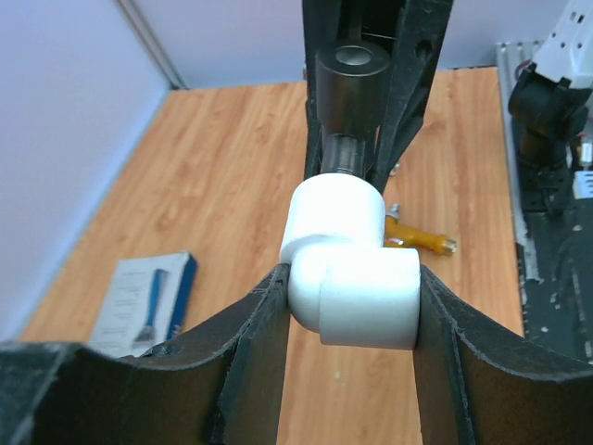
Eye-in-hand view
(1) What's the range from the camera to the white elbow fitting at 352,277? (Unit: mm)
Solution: 121
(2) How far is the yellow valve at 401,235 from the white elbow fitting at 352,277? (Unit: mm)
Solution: 422
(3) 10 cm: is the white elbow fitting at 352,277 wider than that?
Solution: no
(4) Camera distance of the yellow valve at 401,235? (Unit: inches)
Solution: 21.2
